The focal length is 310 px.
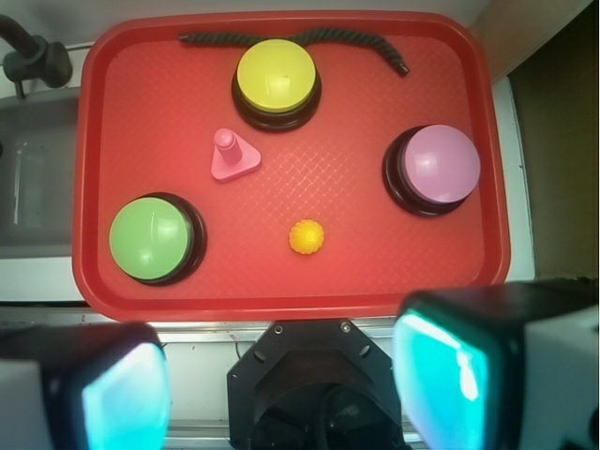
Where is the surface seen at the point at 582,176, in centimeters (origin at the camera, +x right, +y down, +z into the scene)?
(26.5, -4.7, 24.9)

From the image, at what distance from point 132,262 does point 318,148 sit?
20.1 cm

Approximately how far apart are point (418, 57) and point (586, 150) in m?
0.185

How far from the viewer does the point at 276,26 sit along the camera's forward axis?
311 millimetres

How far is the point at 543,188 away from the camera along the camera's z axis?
0.295 metres

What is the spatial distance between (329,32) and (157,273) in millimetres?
292

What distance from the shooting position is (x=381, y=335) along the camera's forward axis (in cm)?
29.6

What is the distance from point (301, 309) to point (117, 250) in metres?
0.166

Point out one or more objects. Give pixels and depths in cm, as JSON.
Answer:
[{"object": "green-topped button", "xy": [150, 238], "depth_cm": 25.3}, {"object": "tray", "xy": [375, 272], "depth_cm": 30.0}, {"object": "yellow-topped button", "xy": [276, 77], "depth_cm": 27.6}, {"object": "pink bolt toy", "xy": [231, 157], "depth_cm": 28.9}, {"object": "pink button", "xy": [440, 165], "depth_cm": 26.8}, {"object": "yellow corn toy", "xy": [307, 236], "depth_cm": 27.7}]

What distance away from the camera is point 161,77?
12.21 inches

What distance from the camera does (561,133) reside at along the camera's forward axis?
0.269 m

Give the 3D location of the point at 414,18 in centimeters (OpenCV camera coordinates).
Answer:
(13.7, -22.2, 30.8)

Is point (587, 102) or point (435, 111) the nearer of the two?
point (587, 102)

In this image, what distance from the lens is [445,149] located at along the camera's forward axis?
27.0 centimetres

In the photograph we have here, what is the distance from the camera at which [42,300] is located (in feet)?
0.962

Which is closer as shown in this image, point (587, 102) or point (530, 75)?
point (587, 102)

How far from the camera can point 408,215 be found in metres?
0.305
